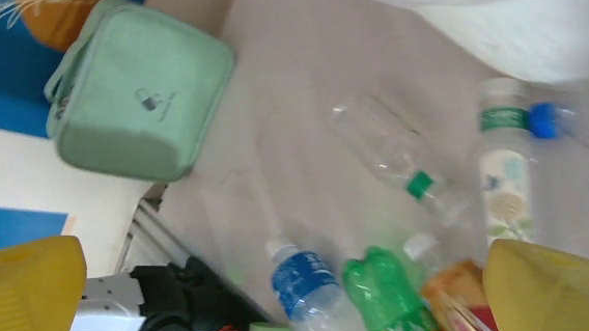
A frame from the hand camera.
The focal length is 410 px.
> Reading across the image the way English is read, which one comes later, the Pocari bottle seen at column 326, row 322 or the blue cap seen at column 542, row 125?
the blue cap
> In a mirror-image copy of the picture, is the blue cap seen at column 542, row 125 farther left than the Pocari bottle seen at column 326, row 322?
yes
